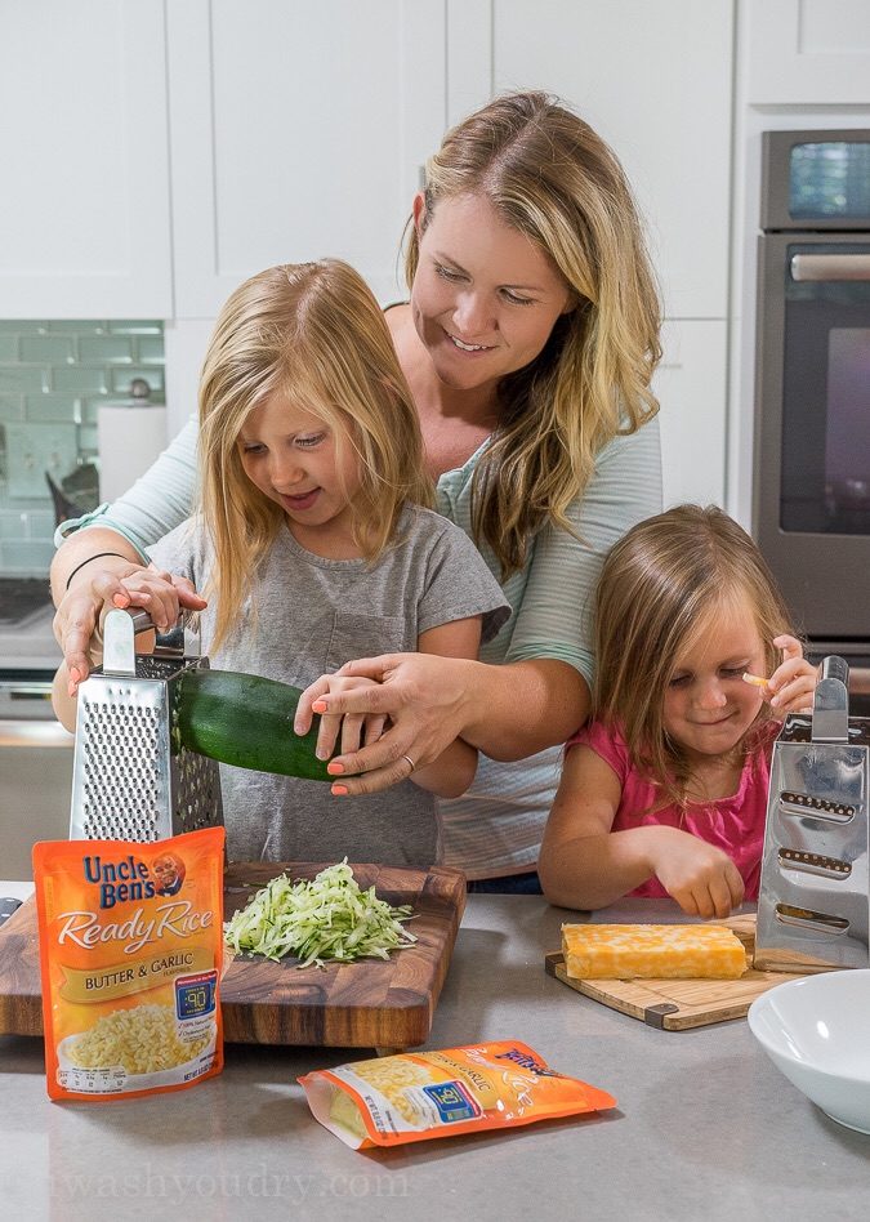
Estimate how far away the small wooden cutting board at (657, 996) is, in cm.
103.2
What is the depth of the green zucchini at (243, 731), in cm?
102.4
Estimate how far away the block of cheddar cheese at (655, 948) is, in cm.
106.0
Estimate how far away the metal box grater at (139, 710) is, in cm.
101.7
